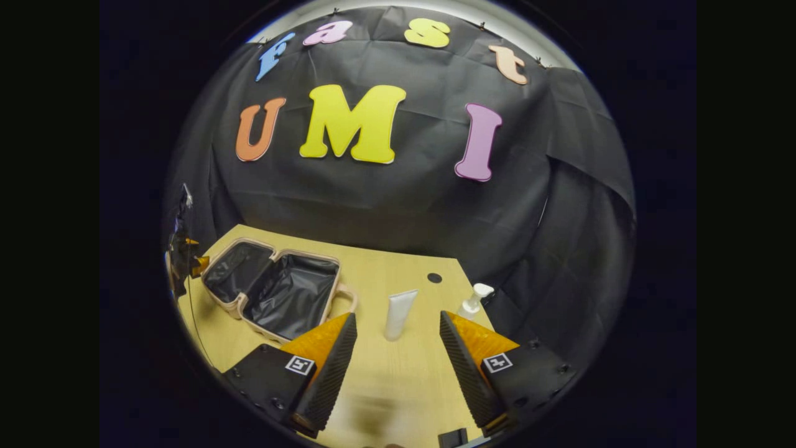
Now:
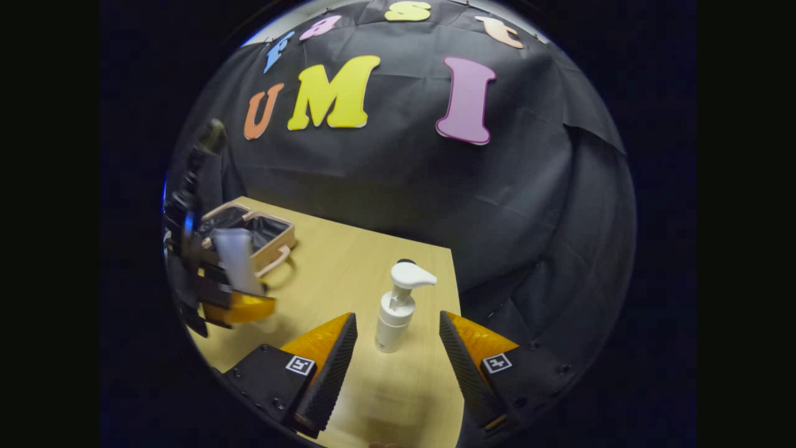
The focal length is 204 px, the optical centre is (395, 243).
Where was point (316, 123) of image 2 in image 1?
[337, 153]
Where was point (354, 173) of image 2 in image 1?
[377, 204]
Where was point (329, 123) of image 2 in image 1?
[353, 156]
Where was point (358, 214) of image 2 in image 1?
[380, 240]
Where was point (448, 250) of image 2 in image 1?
[455, 260]
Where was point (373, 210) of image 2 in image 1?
[394, 235]
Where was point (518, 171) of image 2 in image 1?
[508, 196]
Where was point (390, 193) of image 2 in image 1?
[410, 220]
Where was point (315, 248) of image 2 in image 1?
[355, 277]
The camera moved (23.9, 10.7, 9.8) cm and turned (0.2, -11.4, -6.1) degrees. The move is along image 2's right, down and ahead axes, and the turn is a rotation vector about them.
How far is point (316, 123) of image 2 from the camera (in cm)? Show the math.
Same point in image 1: (337, 153)
Lens distortion: too large to triangulate
Depth by eye ~ 55.8 cm
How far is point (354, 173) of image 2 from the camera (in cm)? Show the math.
Same point in image 1: (377, 204)
Lens distortion: too large to triangulate
Depth by eye ~ 64.2 cm
